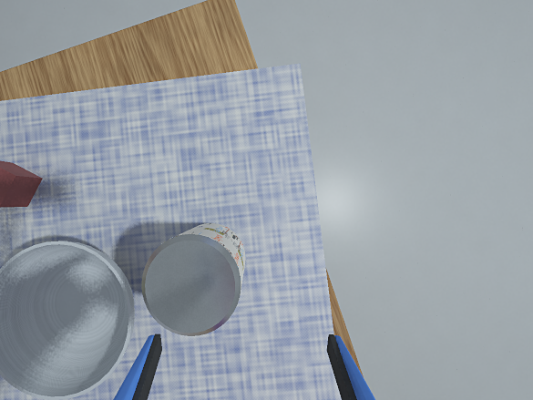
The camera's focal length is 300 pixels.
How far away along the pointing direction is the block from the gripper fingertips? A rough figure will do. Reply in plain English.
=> The approach depth from the fingertips to the block is about 0.19 metres.
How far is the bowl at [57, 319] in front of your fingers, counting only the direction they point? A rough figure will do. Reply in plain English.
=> The bowl lies ahead of the gripper tips, along the gripper axis, by 0.17 metres.
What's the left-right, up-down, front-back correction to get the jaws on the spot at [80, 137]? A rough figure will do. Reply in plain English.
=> The fingertips will meet the spot at [80, 137] after a gripper-frame move of 0.19 metres left, 0.04 metres up and 0.25 metres forward.
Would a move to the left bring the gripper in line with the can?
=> yes
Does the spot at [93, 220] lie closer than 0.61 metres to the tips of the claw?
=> yes
